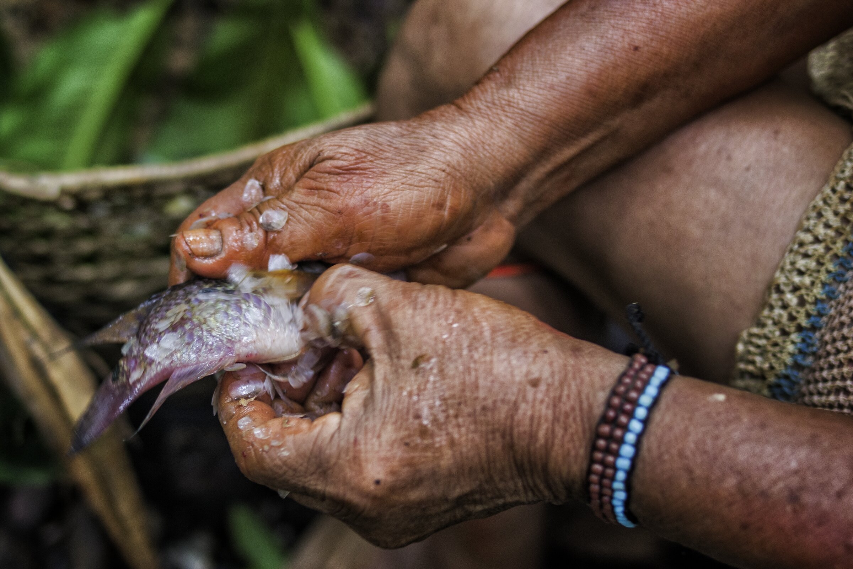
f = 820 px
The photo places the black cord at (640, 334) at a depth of 13 inches.
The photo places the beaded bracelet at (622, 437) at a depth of 12 inches.
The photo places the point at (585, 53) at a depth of 15 inches.
